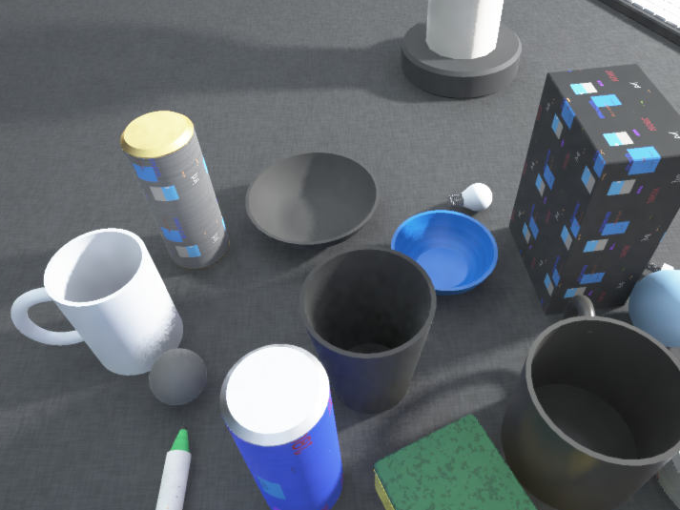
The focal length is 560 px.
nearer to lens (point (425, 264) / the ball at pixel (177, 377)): The ball at pixel (177, 377)
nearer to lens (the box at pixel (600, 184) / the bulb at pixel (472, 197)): The box
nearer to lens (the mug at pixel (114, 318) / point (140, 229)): The mug at pixel (114, 318)
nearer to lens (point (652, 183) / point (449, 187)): Point (652, 183)
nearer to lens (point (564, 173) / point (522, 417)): Point (522, 417)
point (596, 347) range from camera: 356 mm
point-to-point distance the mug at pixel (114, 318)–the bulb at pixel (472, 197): 313 mm
